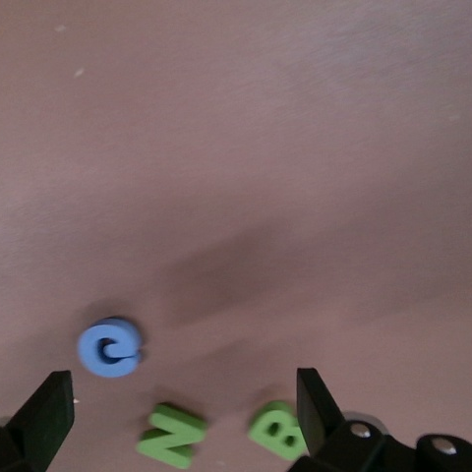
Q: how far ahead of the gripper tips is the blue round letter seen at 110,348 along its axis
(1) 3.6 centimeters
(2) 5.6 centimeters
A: (1)
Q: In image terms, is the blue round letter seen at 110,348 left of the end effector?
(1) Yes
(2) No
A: (1)
